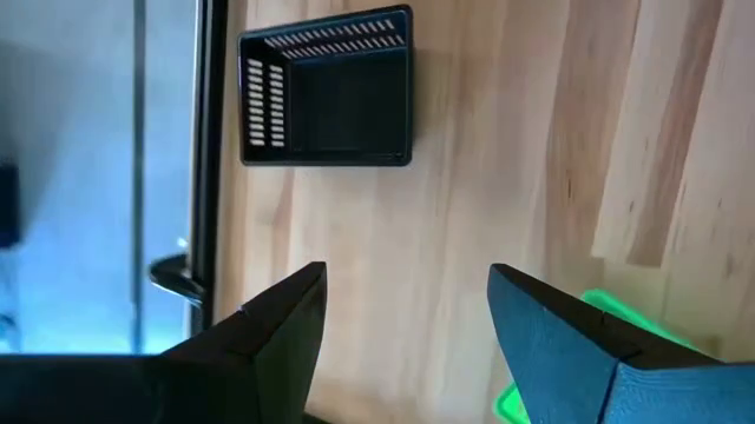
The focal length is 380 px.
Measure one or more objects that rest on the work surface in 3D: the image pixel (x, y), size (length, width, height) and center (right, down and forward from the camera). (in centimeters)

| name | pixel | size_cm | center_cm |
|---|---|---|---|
| black plastic basket | [335, 90] | [15.6, 11.2, 5.1] | [-3.9, -9.8, 33.0] |

